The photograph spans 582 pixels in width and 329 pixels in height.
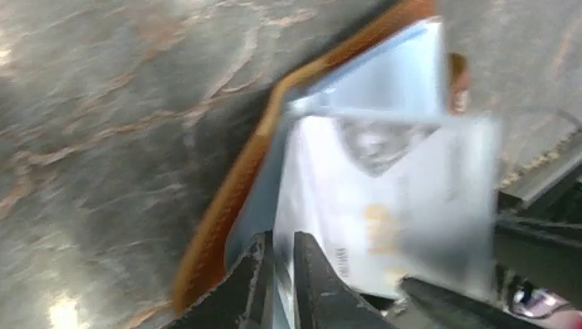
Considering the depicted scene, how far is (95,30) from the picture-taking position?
5.09 inches

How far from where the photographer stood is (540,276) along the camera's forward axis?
19.8 centimetres

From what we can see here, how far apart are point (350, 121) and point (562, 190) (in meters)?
0.34

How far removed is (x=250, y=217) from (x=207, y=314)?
0.09 meters

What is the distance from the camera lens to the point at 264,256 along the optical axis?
0.12 meters

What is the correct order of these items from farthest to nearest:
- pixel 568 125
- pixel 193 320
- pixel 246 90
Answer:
1. pixel 568 125
2. pixel 246 90
3. pixel 193 320

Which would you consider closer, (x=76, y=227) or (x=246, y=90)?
(x=76, y=227)

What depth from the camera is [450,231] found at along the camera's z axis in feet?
0.62

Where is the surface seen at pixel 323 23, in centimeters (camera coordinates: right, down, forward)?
(1.1, -4.7, 18.4)

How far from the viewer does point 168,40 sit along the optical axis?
14.5cm

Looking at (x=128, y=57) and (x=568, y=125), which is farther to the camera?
(x=568, y=125)

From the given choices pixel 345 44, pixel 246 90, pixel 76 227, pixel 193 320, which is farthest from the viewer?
pixel 345 44

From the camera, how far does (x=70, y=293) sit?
14.9 cm

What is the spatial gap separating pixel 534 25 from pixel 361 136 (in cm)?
18.8

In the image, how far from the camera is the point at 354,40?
0.19m

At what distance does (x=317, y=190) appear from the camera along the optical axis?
0.18 meters

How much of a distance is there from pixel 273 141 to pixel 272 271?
6.8cm

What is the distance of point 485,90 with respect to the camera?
291mm

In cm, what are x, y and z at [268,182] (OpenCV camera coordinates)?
(-0.7, 0.6, 17.7)

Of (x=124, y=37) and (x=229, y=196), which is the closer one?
(x=124, y=37)

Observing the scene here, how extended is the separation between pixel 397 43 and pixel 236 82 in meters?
0.06

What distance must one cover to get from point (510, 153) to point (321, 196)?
211mm

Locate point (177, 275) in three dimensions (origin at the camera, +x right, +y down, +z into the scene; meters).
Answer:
(-0.037, 0.036, 0.176)
